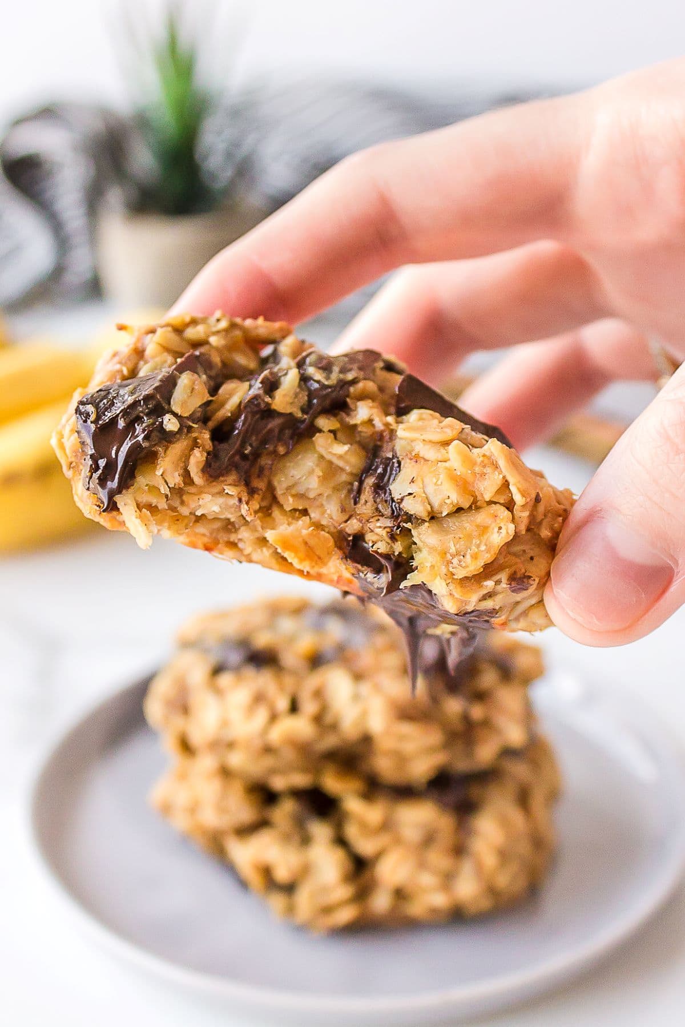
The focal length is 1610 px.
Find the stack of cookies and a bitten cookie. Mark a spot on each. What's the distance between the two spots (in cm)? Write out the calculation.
Stack of cookies: at (355, 764), depth ≈ 29.8 cm
Bitten cookie: at (313, 470), depth ≈ 23.2 cm
Difference in the image plane ≈ 5.3 cm
Depth difference = 29.8 - 23.2 = 6.6 cm
Total distance = √(difference in the image plane² + depth difference²) = √(5.3² + 6.6²) = 8.5 cm
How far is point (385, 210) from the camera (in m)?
0.294
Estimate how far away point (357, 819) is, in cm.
29.4
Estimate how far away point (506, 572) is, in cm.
23.0
